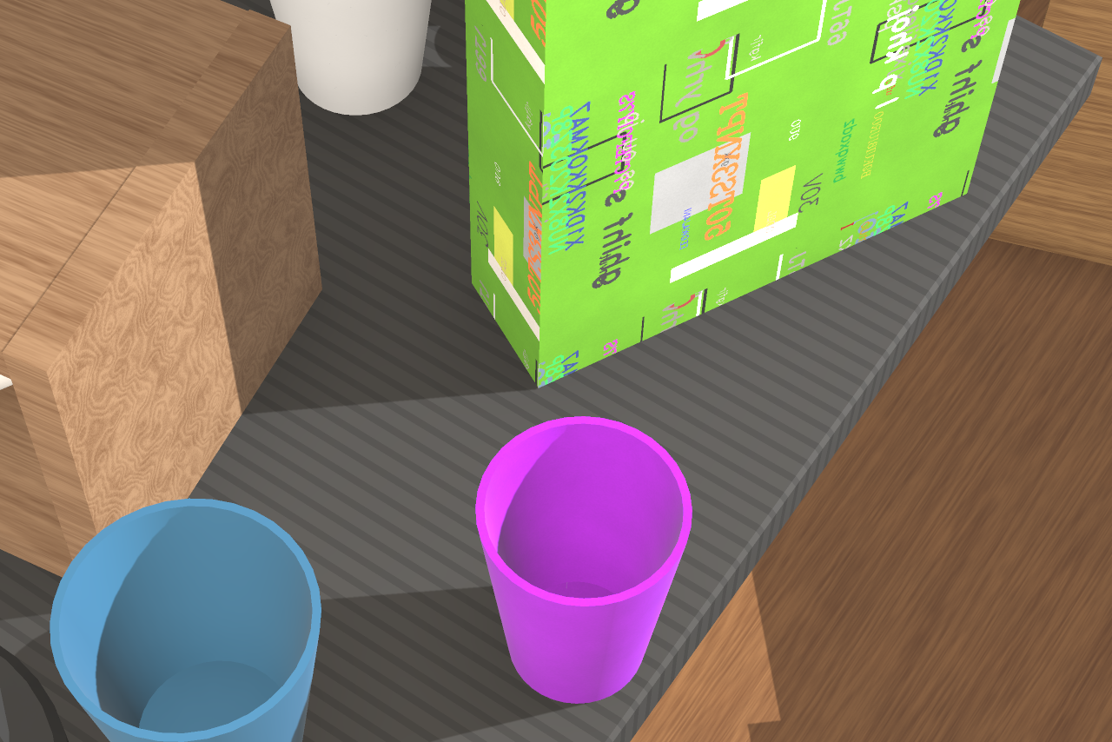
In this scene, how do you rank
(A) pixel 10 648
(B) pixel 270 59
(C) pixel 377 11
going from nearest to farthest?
(B) pixel 270 59 → (A) pixel 10 648 → (C) pixel 377 11

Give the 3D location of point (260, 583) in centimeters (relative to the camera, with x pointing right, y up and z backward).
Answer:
(-10.4, -7.5, -82.4)

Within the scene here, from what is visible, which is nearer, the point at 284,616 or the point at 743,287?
the point at 284,616

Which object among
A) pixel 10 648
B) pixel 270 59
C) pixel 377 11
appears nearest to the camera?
pixel 270 59

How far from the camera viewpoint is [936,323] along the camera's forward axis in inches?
77.22

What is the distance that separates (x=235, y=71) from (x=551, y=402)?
0.664 feet

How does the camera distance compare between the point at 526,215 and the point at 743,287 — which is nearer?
the point at 526,215

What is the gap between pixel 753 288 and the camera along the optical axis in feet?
3.17

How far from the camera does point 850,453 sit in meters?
1.89

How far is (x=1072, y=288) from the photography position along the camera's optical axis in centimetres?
198.3

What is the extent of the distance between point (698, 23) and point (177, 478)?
0.881 ft

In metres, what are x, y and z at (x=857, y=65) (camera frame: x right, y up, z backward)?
(0.112, 0.114, -0.870)

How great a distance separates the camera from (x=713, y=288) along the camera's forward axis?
949 millimetres

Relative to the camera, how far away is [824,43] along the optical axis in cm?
84.6

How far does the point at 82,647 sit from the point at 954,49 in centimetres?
39.5

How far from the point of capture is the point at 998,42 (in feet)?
2.98

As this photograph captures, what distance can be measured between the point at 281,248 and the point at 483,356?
0.322 feet

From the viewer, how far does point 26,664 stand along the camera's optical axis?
874 millimetres

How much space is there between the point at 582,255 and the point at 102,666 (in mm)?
231

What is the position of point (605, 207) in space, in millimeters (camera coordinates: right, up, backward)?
(18, 60, -859)

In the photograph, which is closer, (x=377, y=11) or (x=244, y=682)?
(x=244, y=682)

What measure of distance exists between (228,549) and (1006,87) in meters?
0.42

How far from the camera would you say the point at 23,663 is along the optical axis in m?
0.87
